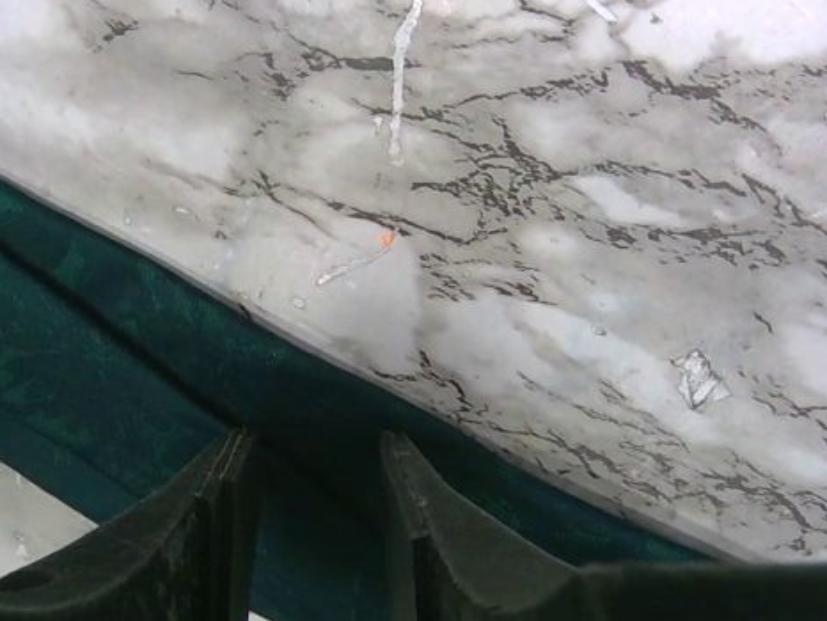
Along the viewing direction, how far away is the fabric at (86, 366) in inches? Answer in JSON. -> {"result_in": 6.2}
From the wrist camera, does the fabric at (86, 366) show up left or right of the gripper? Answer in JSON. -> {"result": "left"}
